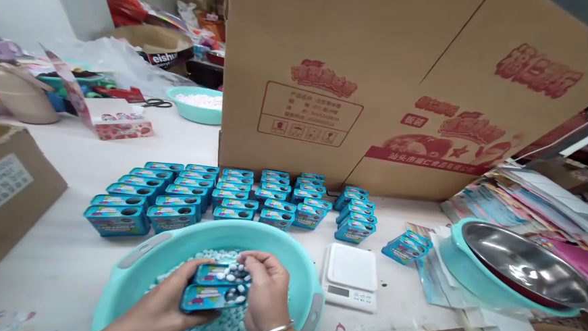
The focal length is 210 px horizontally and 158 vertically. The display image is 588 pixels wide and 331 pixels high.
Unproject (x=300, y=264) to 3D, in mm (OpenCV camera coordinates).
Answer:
(13, 263, 390)

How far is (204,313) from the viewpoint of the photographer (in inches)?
9.79

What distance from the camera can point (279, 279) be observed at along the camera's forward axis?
269mm

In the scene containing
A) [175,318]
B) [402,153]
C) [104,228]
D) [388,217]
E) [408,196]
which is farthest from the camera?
[408,196]

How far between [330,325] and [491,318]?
39.3cm

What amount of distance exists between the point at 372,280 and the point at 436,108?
1.931ft

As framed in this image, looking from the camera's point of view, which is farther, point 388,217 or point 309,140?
point 388,217

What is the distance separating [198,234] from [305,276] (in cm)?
23.3

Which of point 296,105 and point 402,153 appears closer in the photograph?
point 296,105

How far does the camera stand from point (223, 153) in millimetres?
633

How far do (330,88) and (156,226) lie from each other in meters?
0.548

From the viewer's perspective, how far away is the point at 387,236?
0.641 meters

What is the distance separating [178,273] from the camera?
26.1cm

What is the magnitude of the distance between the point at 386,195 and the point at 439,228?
243 mm

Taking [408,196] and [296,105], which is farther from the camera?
[408,196]

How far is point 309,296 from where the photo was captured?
0.326 meters

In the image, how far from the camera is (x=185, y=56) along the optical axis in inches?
70.60

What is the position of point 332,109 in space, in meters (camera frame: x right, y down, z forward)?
(0.097, -0.177, 0.538)

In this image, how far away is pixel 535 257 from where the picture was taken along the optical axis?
46.9cm

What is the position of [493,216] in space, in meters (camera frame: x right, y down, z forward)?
(0.723, 0.241, 0.670)

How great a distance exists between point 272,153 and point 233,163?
0.125m

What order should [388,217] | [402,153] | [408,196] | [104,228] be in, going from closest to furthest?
[104,228]
[402,153]
[388,217]
[408,196]

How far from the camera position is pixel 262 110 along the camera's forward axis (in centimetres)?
54.0
